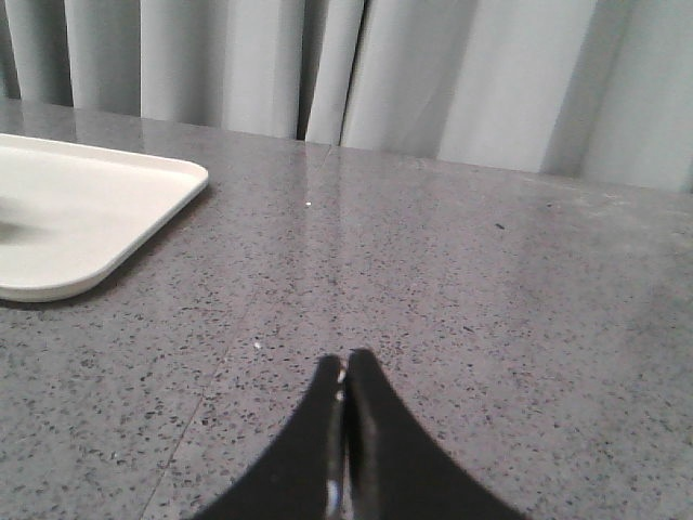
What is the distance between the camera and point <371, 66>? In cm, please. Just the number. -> 58.9
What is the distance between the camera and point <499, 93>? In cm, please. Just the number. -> 61.2
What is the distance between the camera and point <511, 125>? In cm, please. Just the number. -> 61.7
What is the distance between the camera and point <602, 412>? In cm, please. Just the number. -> 25.2
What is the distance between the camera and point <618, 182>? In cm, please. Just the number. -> 64.5
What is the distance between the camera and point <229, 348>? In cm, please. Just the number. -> 26.1
